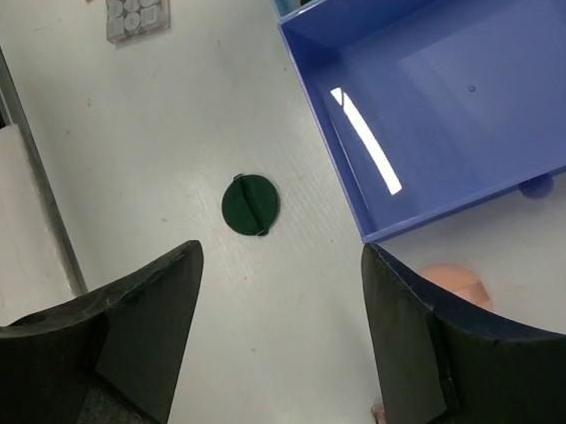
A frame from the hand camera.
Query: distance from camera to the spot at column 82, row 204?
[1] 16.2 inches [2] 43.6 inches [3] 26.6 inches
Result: 1
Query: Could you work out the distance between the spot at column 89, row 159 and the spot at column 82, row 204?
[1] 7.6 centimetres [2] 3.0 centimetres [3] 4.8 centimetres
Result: 3
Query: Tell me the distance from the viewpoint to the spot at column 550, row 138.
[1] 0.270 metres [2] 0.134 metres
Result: 1
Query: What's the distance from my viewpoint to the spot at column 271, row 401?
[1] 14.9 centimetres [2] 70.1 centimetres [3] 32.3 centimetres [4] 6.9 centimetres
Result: 3
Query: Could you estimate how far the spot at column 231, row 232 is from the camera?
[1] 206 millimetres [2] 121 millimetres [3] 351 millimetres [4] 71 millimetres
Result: 3
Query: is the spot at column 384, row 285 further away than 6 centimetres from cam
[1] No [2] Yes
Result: 2
